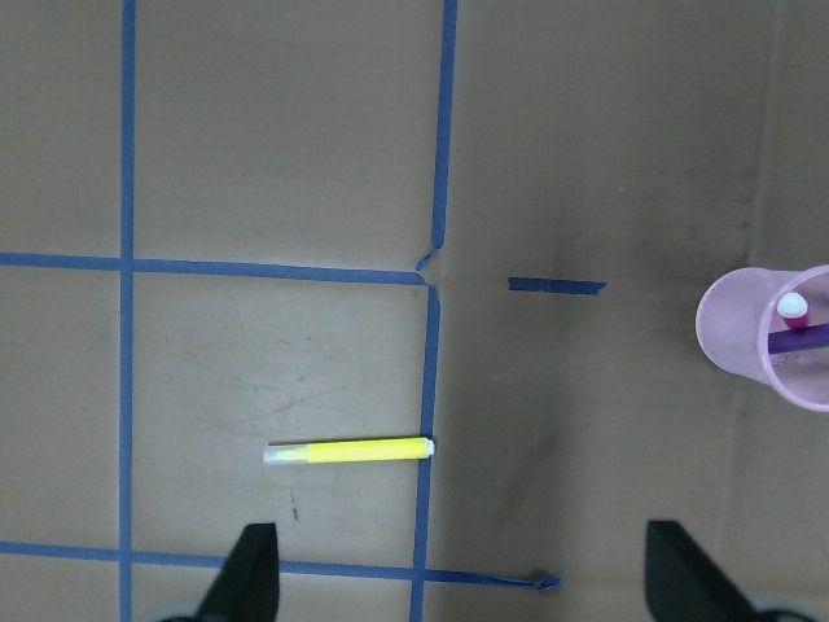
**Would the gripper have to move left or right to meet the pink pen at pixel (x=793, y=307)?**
right

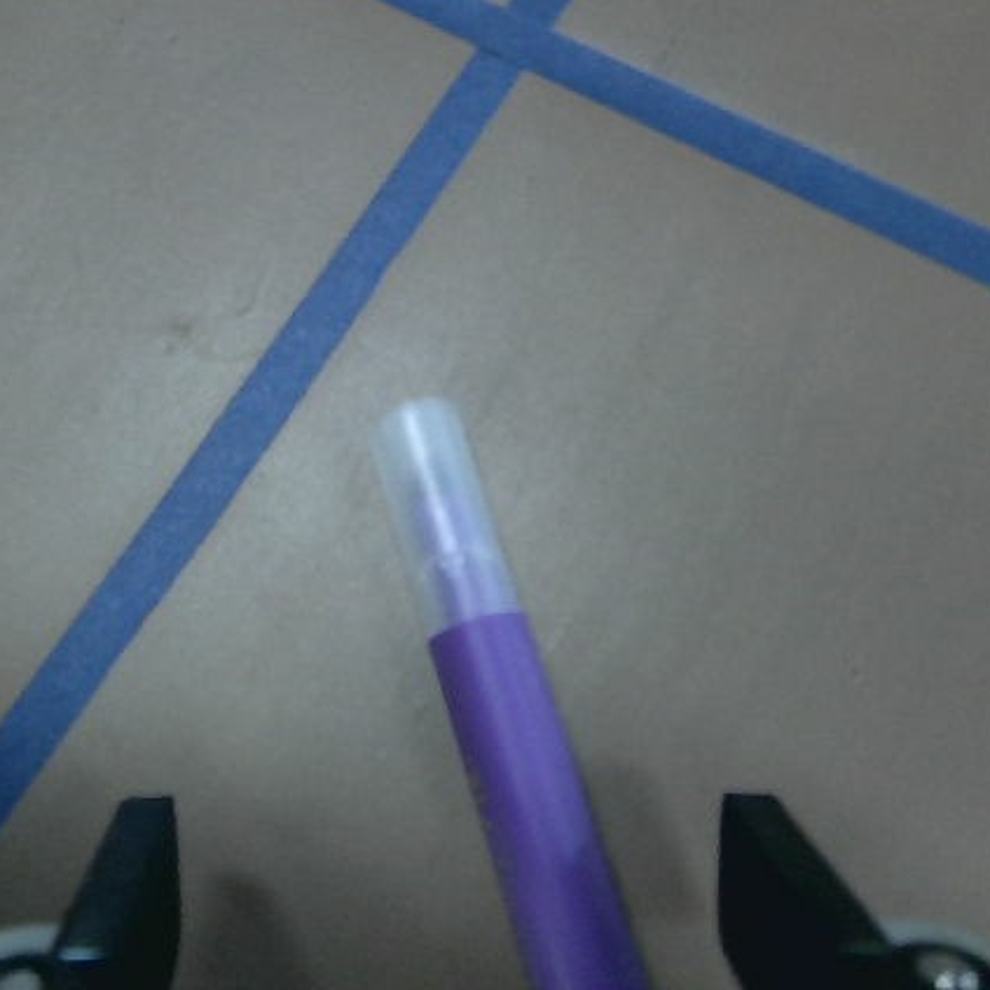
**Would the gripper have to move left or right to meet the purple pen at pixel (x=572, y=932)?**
right

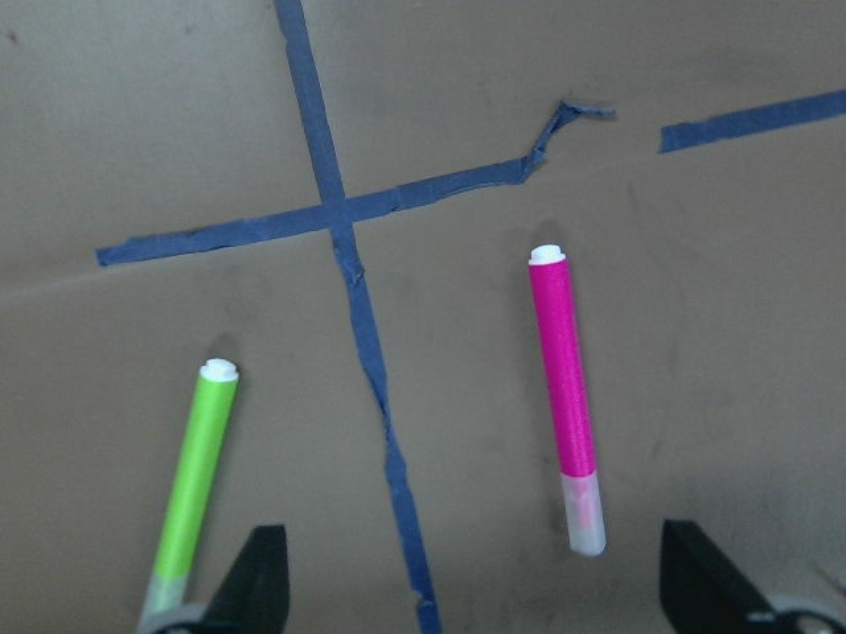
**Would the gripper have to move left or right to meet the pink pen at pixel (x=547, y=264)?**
right

